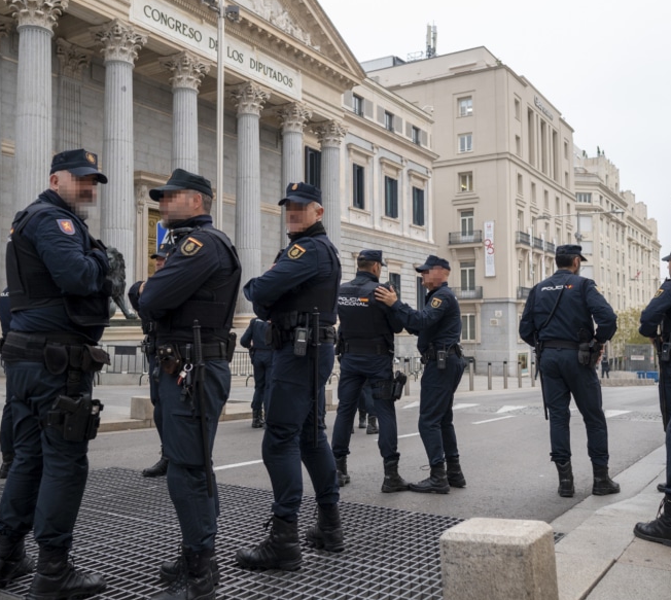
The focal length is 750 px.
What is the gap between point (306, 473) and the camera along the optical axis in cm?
745

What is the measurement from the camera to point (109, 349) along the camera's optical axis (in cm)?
2150

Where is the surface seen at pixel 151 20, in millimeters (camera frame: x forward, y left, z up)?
(23788, 5849, 8914)

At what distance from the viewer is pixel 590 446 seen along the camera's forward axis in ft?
21.8

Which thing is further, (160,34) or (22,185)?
(160,34)

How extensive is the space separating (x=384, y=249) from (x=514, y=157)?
1848cm

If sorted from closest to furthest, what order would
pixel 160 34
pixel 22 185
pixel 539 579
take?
pixel 539 579 < pixel 22 185 < pixel 160 34

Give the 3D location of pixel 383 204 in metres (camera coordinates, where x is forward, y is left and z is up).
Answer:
(40.66, -2.61, 5.22)

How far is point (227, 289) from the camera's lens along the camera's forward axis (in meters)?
4.03

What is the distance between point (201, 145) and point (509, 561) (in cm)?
2775

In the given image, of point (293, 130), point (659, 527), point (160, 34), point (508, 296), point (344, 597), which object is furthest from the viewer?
point (508, 296)

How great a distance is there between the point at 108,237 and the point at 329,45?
14720mm

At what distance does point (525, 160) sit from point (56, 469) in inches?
2209

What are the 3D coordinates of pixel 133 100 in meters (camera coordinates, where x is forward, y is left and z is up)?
(25.93, 7.01, 6.93)

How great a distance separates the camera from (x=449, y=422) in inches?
272

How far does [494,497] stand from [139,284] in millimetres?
3909

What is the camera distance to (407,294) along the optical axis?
41848 mm

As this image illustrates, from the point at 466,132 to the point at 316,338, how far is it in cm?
5289

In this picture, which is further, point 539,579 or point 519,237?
point 519,237

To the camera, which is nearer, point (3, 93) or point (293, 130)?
point (3, 93)

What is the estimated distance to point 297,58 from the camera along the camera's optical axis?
99.5ft

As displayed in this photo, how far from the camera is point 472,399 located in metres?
19.9

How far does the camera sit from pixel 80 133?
80.2 feet
